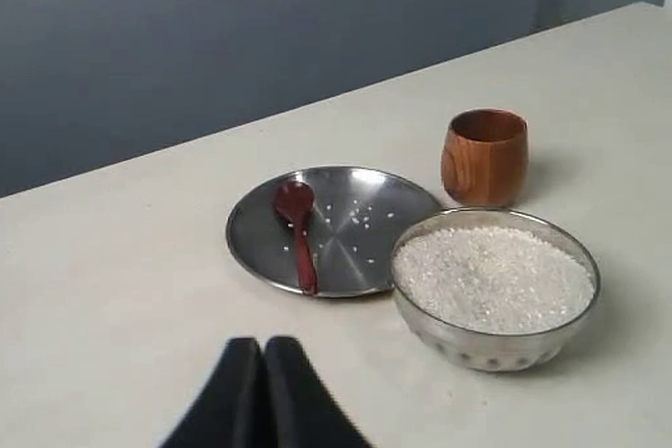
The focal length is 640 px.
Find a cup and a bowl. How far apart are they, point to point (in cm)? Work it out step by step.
Cup: at (485, 151), depth: about 56.2 cm
Bowl: at (473, 349), depth: about 41.3 cm
Offset in the image plane: about 15.3 cm
Depth offset = 56.2 - 41.3 = 14.9 cm
Straight-line distance = sqrt(offset in the image plane^2 + depth offset^2) = sqrt(15.3^2 + 14.9^2) = 21.4 cm
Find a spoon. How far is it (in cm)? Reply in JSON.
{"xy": [296, 197], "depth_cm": 63.6}
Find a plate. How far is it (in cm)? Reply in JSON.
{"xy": [366, 207], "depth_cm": 62.8}
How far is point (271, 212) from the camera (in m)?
0.63
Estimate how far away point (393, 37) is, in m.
1.18
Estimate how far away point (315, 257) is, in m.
0.58
